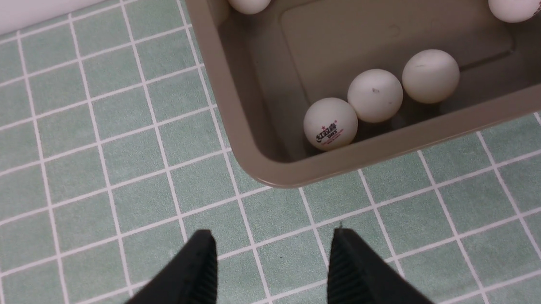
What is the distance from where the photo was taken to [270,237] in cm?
32.8

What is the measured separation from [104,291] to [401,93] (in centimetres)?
26.3

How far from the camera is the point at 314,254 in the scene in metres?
0.323

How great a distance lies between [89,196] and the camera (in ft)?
1.123

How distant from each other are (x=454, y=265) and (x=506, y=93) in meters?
0.142

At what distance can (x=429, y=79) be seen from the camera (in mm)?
320

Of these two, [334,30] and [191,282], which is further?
[334,30]

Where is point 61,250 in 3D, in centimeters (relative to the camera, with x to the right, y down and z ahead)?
(-15.9, 7.5, 33.1)

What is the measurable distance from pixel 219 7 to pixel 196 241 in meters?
0.252

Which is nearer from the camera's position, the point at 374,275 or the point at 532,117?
the point at 374,275

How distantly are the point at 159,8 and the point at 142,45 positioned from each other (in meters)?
0.037

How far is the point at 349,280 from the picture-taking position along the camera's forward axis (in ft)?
0.320

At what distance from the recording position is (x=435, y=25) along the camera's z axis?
368 millimetres

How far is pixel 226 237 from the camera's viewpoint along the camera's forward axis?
1.080 feet

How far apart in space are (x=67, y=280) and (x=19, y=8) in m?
0.230

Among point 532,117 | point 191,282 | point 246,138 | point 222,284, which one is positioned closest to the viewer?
point 191,282

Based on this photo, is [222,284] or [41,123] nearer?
[222,284]

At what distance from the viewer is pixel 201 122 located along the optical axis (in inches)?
13.99

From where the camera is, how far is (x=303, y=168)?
0.820ft

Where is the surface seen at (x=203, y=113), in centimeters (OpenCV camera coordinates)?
(-5.5, -3.1, 35.7)

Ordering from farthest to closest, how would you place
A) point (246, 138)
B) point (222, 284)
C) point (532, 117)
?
point (532, 117)
point (222, 284)
point (246, 138)

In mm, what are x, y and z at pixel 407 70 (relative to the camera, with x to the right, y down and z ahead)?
(102, -61, 329)

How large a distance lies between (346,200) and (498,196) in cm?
11.2
